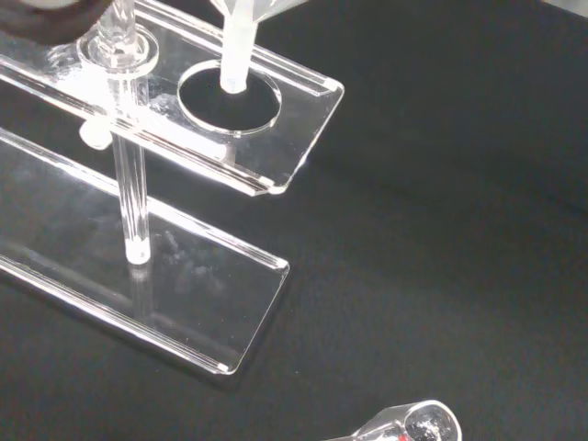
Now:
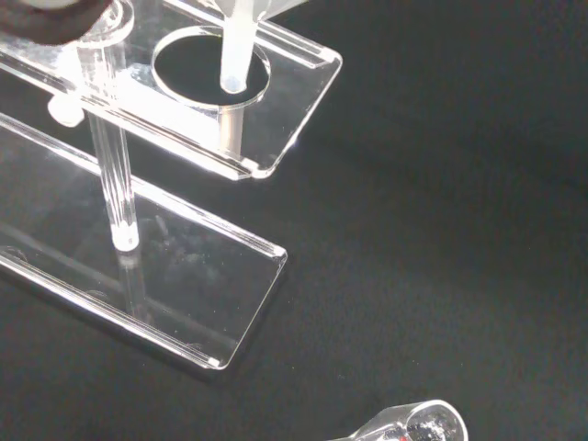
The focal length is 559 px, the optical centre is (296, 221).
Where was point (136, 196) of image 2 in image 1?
[149, 212]
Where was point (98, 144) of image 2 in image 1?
[119, 164]
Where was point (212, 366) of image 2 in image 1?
[221, 371]
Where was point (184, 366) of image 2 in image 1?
[195, 371]
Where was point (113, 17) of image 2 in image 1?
[140, 52]
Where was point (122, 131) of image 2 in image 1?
[142, 152]
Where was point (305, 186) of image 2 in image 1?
[305, 203]
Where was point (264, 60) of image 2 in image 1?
[274, 89]
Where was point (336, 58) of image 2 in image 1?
[339, 87]
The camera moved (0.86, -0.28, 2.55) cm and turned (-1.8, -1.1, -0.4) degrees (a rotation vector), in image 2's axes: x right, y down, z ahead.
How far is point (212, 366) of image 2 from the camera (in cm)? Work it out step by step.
Match in image 1: (221, 371)
Lens distortion: small
Without the rotation = (221, 371) rotated by (1.8, 1.1, 0.4) degrees = (231, 352)
Shift in x = 231 - 212 = 19 px
Pixels from centre = 231 - 296 = -65 px
Depth = (focal length × move right - pixels from centre × move ahead) / shift = (559 × 0.86 - (-65) × 2.55) / 19 = (480.74 - (-165.75)) / 19 = 646.49 / 19 = 34.0 cm
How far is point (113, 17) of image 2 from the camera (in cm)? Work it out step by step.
Match in image 1: (140, 52)
Lens distortion: small
Without the rotation = (140, 52) rotated by (1.8, 1.1, 0.4) degrees = (151, 33)
Shift in x = 151 - 113 = 38 px
Pixels from centre = 151 - 296 = -145 px
Depth = (focal length × move right - pixels from centre × move ahead) / shift = (559 × 0.86 - (-145) × 2.55) / 38 = (480.74 - (-369.75)) / 38 = 850.49 / 38 = 22.4 cm
